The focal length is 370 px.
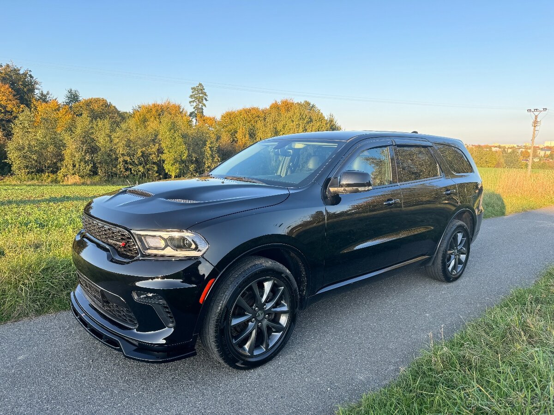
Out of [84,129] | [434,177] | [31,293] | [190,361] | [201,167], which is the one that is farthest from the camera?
[201,167]

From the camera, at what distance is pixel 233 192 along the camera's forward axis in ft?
9.64

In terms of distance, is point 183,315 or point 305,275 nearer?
point 183,315

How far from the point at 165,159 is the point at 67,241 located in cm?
4239

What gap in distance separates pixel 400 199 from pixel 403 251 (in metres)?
0.57

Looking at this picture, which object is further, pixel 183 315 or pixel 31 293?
pixel 31 293

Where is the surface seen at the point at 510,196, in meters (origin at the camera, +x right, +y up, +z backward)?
(8.37, 0.40, -13.16)

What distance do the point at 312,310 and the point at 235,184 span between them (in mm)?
1603

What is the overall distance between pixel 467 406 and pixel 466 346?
32.8 inches

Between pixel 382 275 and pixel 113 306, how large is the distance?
2567 mm

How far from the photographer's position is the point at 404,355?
302 cm

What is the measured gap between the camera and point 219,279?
8.21 feet

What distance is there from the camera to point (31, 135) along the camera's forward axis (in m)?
38.4

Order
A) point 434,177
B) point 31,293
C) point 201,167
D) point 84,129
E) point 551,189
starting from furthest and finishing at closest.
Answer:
point 201,167, point 84,129, point 551,189, point 434,177, point 31,293

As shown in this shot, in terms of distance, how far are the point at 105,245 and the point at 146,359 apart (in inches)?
33.6

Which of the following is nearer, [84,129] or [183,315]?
[183,315]

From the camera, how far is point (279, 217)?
2803 millimetres

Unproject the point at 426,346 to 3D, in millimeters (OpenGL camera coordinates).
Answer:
(1244, -1160, -3057)

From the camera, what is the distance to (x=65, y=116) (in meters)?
50.9

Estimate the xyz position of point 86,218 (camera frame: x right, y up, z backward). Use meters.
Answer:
(-1.54, -0.09, -2.96)

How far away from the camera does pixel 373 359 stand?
2.96 m

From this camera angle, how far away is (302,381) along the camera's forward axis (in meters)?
2.66

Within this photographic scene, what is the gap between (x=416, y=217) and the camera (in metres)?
3.98
